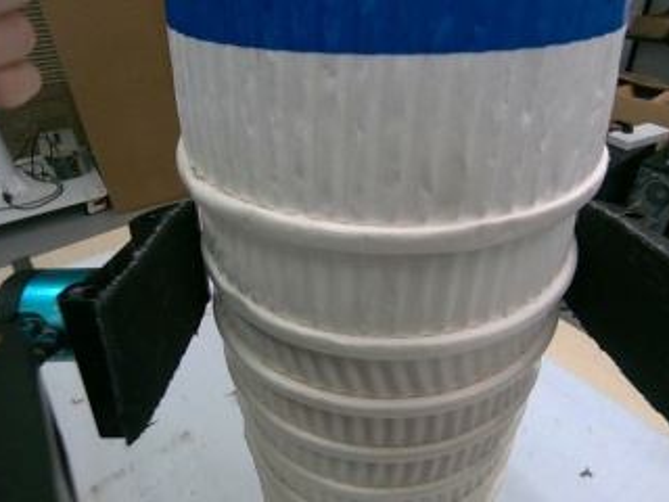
The surface at x=193, y=314 — depth?
=> In this image, the depth of the surface at x=193, y=314 is roughly 0.096 meters.
The surface at x=657, y=36 is how far from the camera?
=> The camera is separated from the surface at x=657, y=36 by 2.573 meters.
Note to self: check how much farther the surface at x=47, y=176 is from the camera than the surface at x=145, y=74.
=> From the camera, the surface at x=47, y=176 is more distant than the surface at x=145, y=74 by 0.282 meters.
Tell me how far into the scene the surface at x=210, y=74 sits, measured from the camera.
=> As far as I can tell, the surface at x=210, y=74 is 0.054 meters from the camera.
What depth would a depth sensor at the camera report for the surface at x=626, y=260?
=> Relative to the camera, the surface at x=626, y=260 sits at a depth of 0.081 meters.
Depth to the surface at x=287, y=289, please.
=> From the viewpoint of this photo, the surface at x=287, y=289 is 0.064 meters away.
